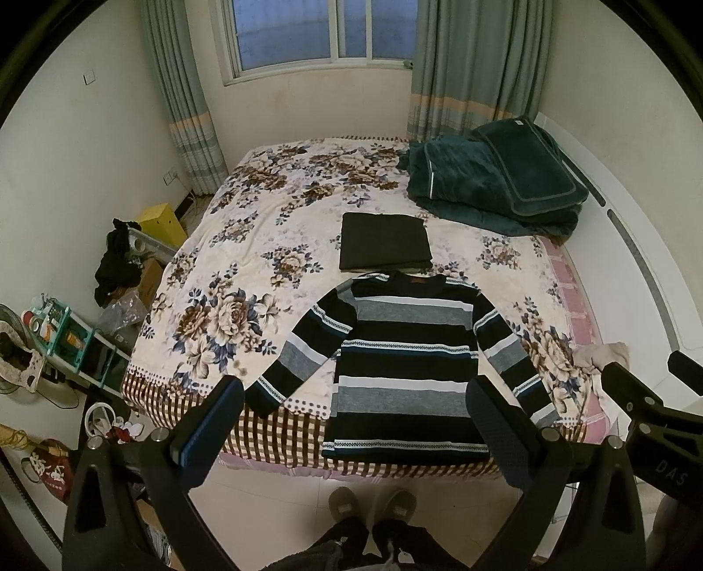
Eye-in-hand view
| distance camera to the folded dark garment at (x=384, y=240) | 91.2 cm |
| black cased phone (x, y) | not visible |
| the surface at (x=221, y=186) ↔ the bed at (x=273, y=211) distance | 49.2 cm |
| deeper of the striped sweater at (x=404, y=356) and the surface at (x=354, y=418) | the striped sweater at (x=404, y=356) |
